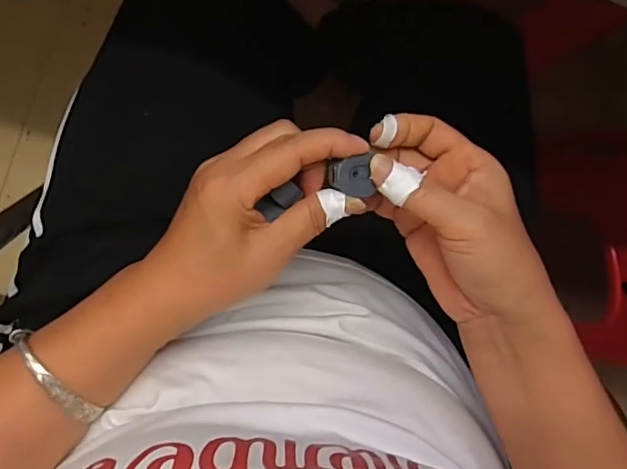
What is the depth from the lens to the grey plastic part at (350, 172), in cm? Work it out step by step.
Edge pixels: (326, 185), (375, 185)
Real size across the view ~ 2.7 cm
Apparent size = 375 - 326 = 49 px
Focal length ~ 530 px
Distance = focal length * real size / apparent size = 530 * 2.7 / 49 = 29.2 cm
